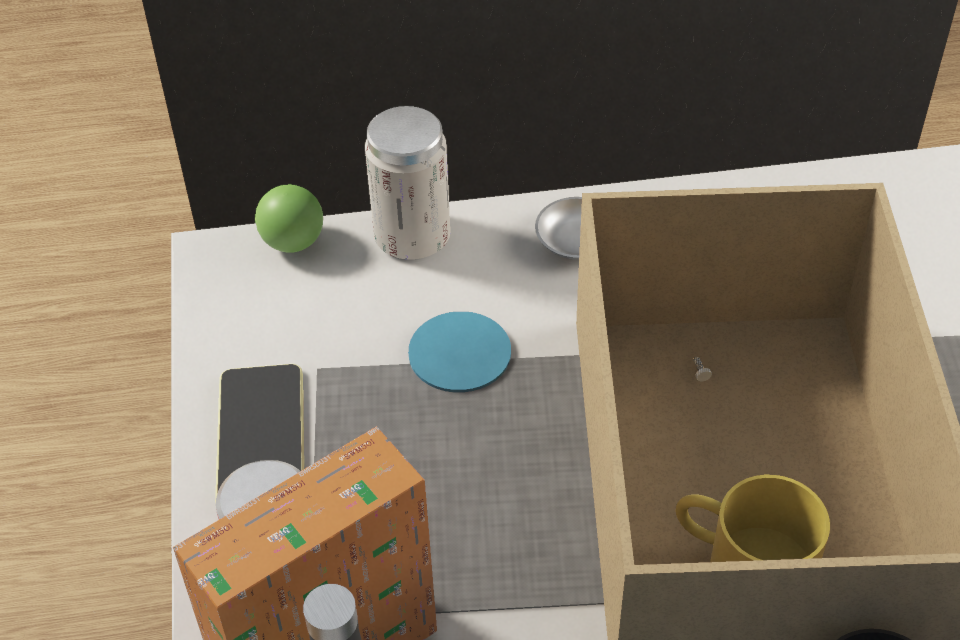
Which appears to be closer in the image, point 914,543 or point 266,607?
point 266,607

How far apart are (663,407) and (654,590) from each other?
313 millimetres

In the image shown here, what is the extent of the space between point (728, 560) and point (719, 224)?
30.5cm

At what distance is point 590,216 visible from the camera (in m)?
1.227

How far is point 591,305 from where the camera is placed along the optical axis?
3.910 ft

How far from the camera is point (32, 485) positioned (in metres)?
2.061

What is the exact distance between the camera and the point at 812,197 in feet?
4.096

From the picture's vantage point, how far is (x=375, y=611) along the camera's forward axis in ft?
3.515

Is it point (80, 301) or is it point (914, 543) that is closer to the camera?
point (914, 543)

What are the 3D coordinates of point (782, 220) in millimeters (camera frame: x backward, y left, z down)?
(-1268, -265, -87)

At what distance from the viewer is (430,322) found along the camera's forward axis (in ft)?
4.493

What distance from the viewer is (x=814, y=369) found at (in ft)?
4.353

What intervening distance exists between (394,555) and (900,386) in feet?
1.483

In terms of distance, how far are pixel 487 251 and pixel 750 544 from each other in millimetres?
411

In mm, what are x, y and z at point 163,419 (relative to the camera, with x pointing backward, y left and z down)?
(-2135, 467, 147)

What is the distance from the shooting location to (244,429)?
50.66 inches

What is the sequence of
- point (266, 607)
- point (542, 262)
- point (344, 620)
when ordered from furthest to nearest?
point (542, 262) > point (266, 607) > point (344, 620)

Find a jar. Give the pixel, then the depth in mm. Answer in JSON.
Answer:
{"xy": [408, 182], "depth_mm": 1348}

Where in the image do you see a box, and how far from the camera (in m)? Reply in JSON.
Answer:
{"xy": [316, 543], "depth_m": 0.967}
